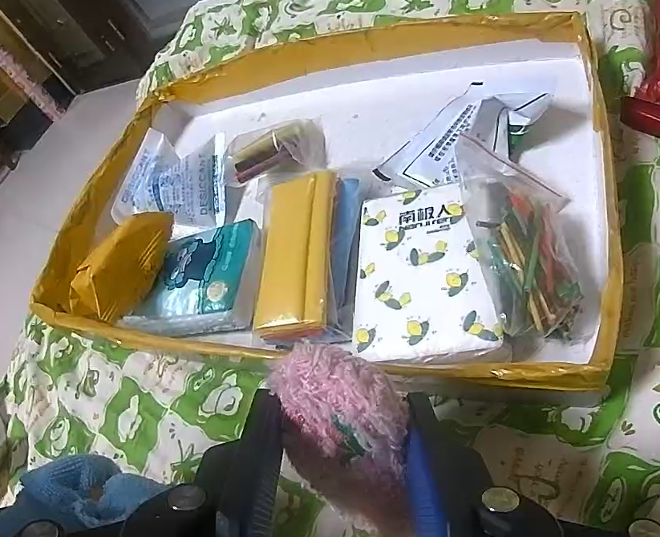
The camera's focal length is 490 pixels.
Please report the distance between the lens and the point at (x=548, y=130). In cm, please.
It's roughly 21.1 centimeters from the lens.
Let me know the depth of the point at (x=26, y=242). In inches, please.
It's about 64.7 inches away.
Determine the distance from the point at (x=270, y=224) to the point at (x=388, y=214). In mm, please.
59 millimeters
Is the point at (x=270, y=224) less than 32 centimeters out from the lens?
Yes
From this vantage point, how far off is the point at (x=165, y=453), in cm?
That's 21.2 centimeters.
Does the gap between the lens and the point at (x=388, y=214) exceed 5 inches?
Yes
